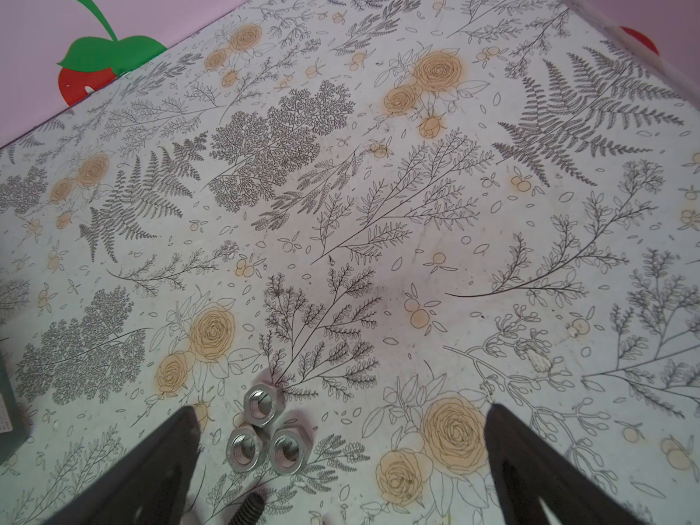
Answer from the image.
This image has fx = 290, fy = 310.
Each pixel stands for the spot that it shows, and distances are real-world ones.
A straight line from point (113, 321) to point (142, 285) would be 37 millimetres long.
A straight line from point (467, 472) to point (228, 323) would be 186 millimetres long.
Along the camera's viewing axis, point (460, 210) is 221 millimetres out.
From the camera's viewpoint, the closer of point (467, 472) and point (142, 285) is point (467, 472).
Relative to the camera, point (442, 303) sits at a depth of 204 millimetres.
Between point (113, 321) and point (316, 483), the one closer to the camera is point (316, 483).
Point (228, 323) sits 230 millimetres from the camera.
